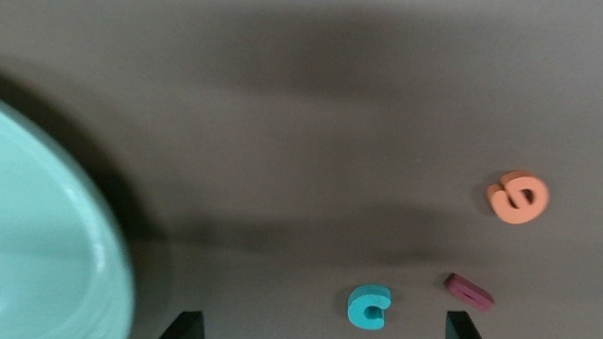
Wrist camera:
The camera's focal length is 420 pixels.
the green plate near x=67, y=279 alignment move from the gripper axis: Left by 5.1 in and up by 0.0 in
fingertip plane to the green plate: 1.7 in
